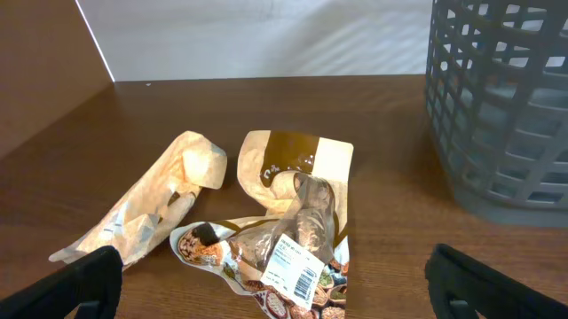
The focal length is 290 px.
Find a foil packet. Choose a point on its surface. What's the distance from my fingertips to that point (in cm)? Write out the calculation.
Where the fingertips would meet: pixel (282, 262), depth ≈ 9.5 cm
Foil packet: pixel (145, 215), depth ≈ 25.0 cm
Forward = object depth - fingertip depth = 25.0 - 9.5 = 15.5 cm
Right of the fingertips ≈ -12.1 cm
Down from the fingertips ≈ 1.5 cm
Straight-line distance = √(forward² + right² + down²) = √(15.5² + (-12.1)² + 1.5²) = 19.7 cm
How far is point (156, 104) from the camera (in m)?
0.57
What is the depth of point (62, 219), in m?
0.34
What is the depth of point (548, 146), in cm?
20.9
